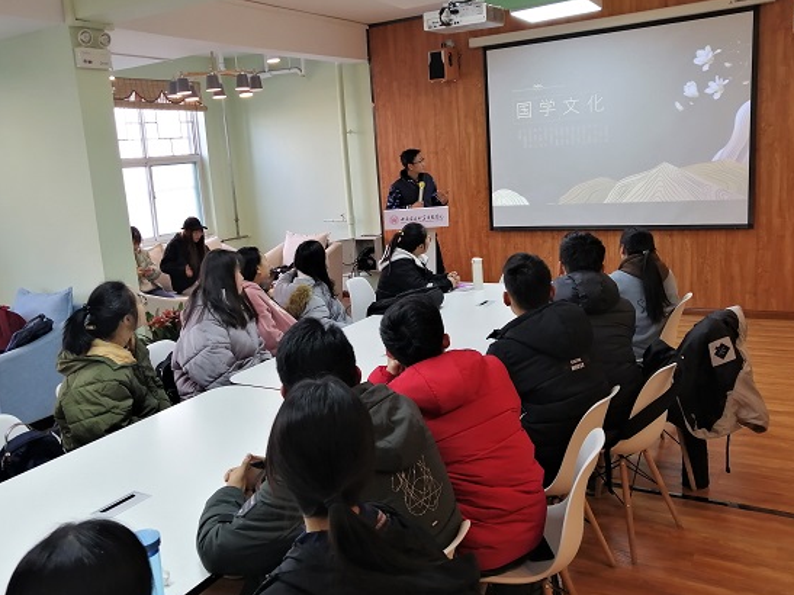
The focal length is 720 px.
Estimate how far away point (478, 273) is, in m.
4.918
